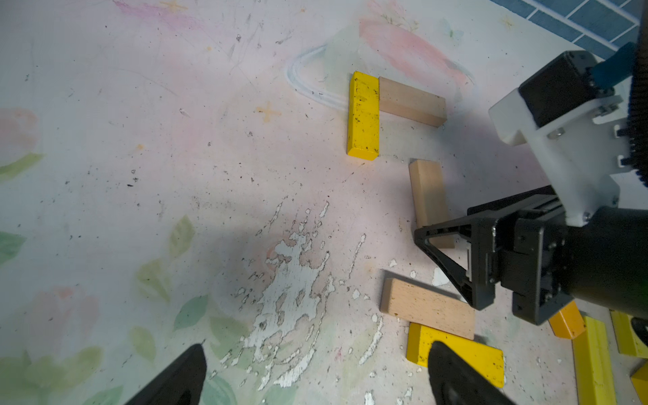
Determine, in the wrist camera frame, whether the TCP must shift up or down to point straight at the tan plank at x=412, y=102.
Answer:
up
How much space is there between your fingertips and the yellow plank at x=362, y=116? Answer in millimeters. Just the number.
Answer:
208
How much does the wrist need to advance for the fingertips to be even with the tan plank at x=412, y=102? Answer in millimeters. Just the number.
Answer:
224
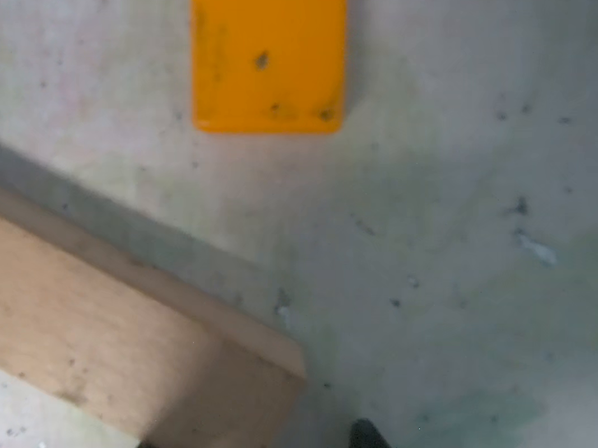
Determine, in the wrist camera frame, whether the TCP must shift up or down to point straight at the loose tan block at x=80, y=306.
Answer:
up
